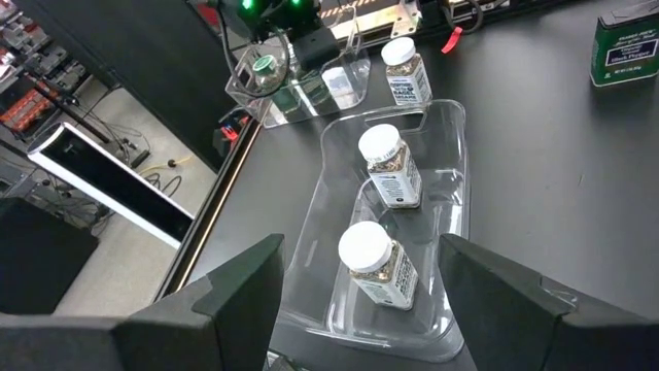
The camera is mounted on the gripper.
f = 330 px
Horizontal move in the image needed to bring the white-lidded jar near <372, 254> to the dark lid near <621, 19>: right.
To get to the spot where the green rectangular tin near <625, 45> is, the white-lidded jar near <372, 254> should go, by the camera's axes, 28.5 centimetres right, 21.0 centimetres up and 7.8 centimetres forward.
Gripper direction (vertical, image) to get closer to the dark lid: up.
